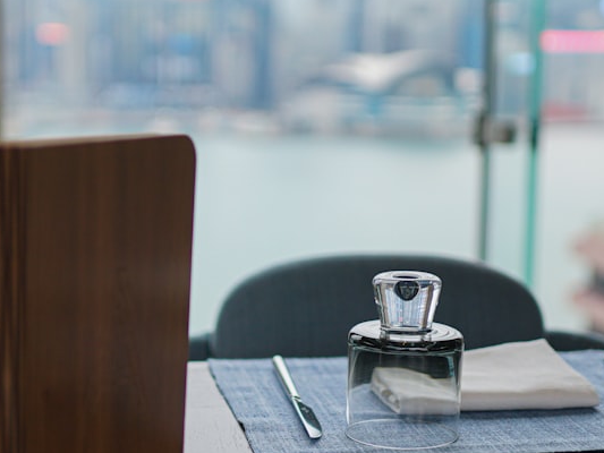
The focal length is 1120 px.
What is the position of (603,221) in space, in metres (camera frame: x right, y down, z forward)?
(1.08, -0.02, 4.04)

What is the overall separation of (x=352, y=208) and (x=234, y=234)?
436 mm

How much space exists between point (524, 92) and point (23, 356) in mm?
2458

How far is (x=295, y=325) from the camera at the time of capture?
167 cm

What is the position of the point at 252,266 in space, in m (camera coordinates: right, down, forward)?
(-0.16, 0.13, 3.56)

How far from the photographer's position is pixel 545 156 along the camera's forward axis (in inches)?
144

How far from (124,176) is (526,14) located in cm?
237

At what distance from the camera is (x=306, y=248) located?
3.73 meters

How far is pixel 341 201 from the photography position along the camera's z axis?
378 cm

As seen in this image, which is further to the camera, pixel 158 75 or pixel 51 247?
pixel 158 75

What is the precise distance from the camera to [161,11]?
3535mm

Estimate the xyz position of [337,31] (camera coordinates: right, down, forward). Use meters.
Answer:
(0.11, -0.63, 3.63)

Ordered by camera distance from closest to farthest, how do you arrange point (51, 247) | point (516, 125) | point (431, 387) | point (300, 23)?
point (51, 247), point (431, 387), point (516, 125), point (300, 23)

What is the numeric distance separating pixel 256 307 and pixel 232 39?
81.7 inches

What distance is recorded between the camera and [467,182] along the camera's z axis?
3.61m

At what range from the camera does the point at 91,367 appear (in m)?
0.77

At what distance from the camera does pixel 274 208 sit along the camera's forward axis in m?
3.71

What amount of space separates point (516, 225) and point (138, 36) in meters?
1.30

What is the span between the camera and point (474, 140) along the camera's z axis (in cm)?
306

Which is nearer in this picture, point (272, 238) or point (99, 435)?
point (99, 435)

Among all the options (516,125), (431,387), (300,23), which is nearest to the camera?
(431,387)

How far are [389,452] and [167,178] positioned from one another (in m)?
0.33

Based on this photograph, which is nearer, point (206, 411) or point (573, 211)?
point (206, 411)
